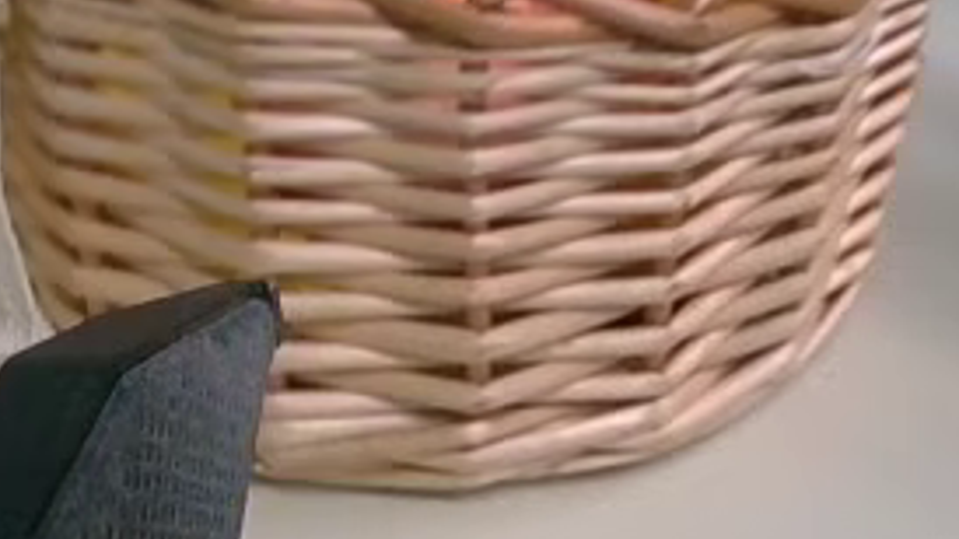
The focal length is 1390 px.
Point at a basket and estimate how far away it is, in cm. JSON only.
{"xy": [558, 183], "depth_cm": 21.8}
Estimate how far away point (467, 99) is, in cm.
20.6
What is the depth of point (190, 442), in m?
0.084
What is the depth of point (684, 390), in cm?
25.2
